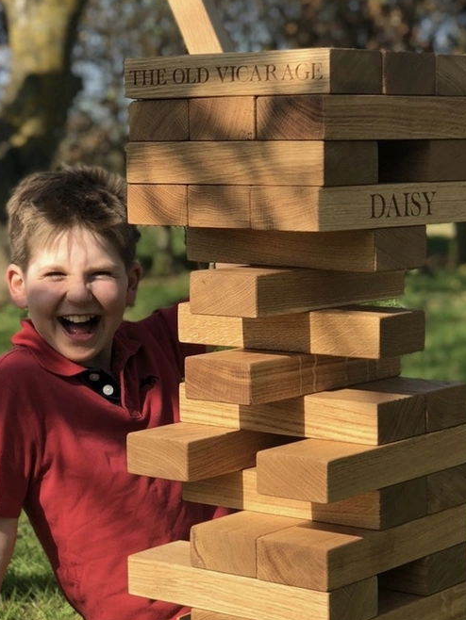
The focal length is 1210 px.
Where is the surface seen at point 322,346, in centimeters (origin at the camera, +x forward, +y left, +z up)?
(234, -17, -7)

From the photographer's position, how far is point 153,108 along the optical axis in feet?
7.78

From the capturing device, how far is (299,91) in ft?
7.13

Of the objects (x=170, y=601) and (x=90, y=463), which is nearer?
(x=170, y=601)

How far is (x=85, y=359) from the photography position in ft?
9.99

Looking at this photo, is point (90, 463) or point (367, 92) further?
point (90, 463)

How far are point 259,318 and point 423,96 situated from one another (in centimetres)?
53

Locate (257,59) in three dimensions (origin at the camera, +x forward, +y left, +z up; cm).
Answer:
(224, -5, 46)

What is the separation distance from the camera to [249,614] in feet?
7.55

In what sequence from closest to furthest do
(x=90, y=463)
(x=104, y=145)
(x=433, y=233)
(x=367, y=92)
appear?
(x=367, y=92) < (x=90, y=463) < (x=104, y=145) < (x=433, y=233)

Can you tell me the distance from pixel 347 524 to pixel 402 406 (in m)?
0.25

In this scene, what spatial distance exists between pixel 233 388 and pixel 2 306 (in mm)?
7277

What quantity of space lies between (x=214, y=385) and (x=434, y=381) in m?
0.52

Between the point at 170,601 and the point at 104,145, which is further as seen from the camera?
the point at 104,145

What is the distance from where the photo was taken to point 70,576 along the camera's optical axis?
9.84ft

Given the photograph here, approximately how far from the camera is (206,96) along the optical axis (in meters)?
2.30

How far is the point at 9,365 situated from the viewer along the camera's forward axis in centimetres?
296

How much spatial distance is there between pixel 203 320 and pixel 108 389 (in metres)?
0.72

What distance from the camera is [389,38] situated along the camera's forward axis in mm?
11973

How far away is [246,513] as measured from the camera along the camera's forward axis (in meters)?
2.44

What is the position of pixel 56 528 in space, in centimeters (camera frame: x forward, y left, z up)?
(297, 44, -54)

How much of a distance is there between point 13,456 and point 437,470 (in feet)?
3.37

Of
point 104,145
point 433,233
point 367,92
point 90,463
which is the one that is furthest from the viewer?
point 433,233
